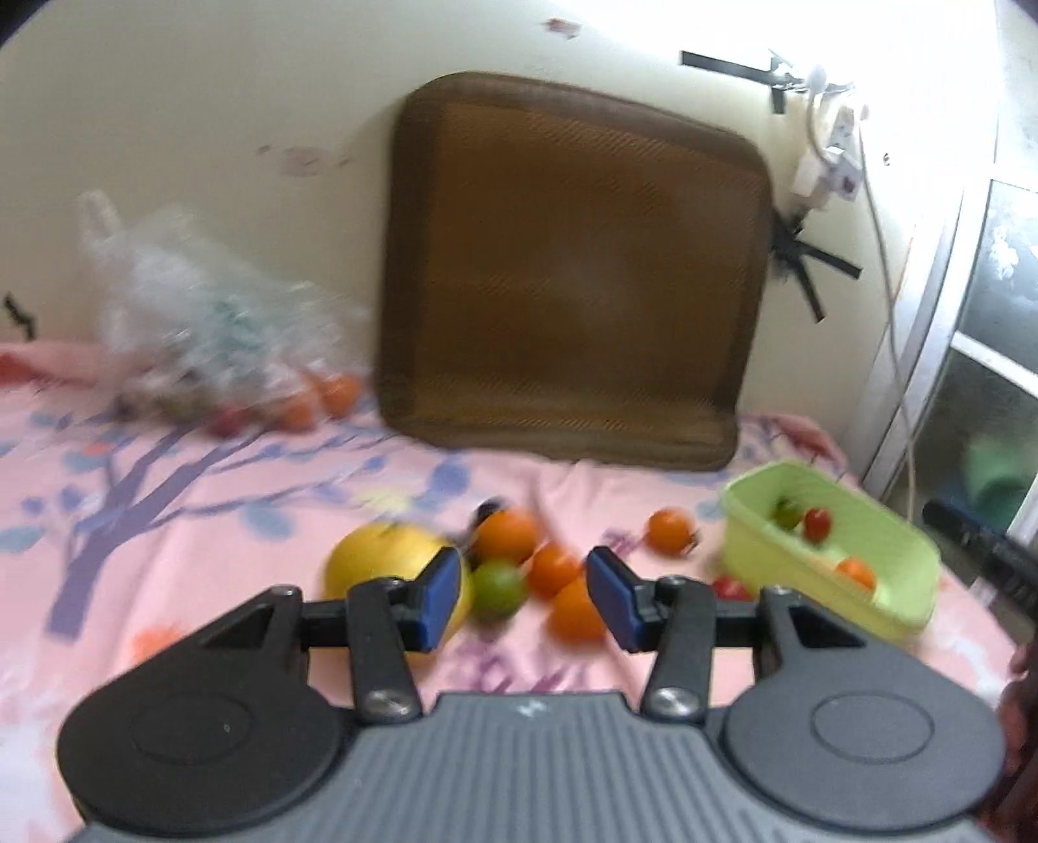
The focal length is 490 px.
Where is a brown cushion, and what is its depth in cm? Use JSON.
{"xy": [571, 273], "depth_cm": 40.8}
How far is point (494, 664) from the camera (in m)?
0.20
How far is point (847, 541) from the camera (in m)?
0.35
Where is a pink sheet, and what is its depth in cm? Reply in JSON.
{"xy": [195, 493], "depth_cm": 24.3}
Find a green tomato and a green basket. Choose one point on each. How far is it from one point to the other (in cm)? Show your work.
Green tomato: pixel (498, 589), depth ~ 21.9 cm
Green basket: pixel (909, 552), depth ~ 30.3 cm
Offset across the image ~ 32.8 cm
Depth offset = 30.3 - 21.9 = 8.4 cm
Distance = sqrt(offset across the image**2 + depth offset**2) = sqrt(32.8**2 + 8.4**2) = 33.9 cm
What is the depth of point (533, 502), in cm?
32.2
